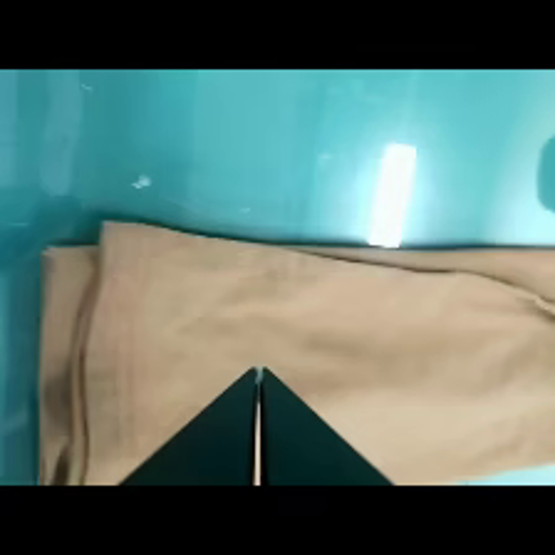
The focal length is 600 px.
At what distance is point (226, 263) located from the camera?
308 mm

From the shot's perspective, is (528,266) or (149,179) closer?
(149,179)

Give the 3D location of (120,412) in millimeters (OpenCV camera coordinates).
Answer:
(-70, 64, 302)

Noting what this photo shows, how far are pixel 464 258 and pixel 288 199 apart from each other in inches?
5.01

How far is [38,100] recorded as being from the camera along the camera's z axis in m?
0.25

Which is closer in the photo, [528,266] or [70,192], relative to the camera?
[70,192]

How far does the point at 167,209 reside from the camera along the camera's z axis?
287 mm

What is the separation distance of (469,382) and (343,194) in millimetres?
164

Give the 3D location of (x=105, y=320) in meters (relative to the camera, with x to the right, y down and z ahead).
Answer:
(-0.074, 0.016, 0.286)

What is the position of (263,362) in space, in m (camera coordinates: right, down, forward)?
(0.003, 0.042, 0.330)

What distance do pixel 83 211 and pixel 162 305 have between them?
61 mm

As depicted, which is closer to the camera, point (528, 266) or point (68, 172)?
point (68, 172)

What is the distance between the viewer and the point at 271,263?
0.32 metres

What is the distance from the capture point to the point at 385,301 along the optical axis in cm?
35.3

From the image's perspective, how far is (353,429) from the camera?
1.198 ft

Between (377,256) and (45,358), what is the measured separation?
0.618 feet

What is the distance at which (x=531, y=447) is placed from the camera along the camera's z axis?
1.470ft

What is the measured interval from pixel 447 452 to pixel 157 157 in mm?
279

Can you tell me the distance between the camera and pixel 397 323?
360 millimetres

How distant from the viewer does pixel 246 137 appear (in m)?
0.29

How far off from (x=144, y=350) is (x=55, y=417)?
0.05 m
